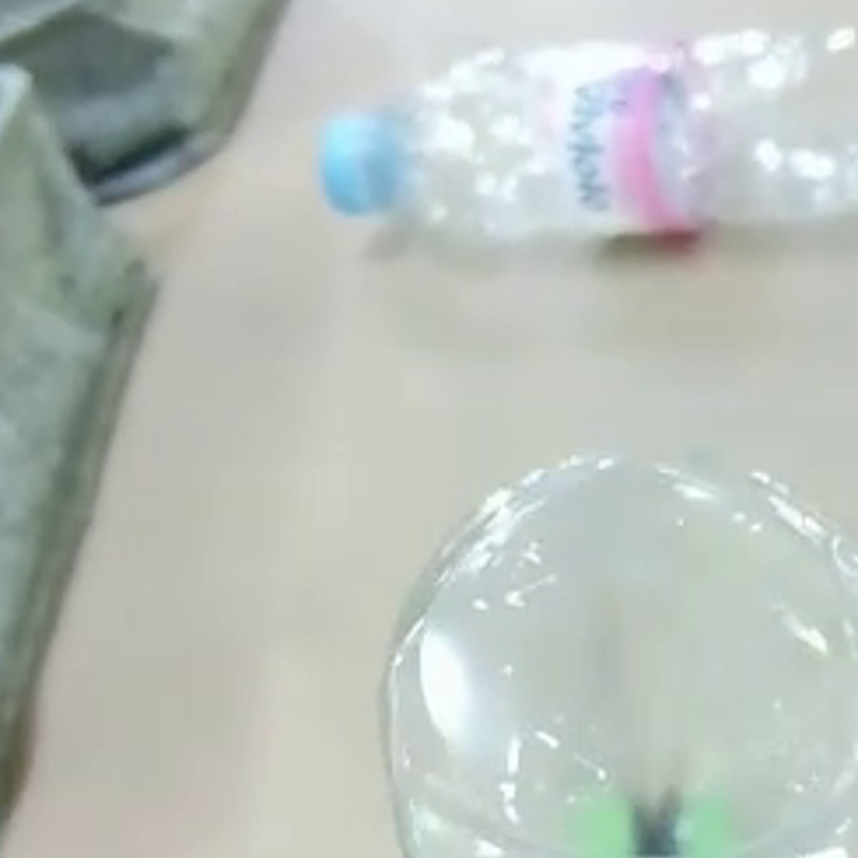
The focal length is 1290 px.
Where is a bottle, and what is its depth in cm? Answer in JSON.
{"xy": [723, 131], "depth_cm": 32.7}
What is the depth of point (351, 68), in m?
0.526
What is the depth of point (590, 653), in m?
0.108
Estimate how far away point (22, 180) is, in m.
0.342
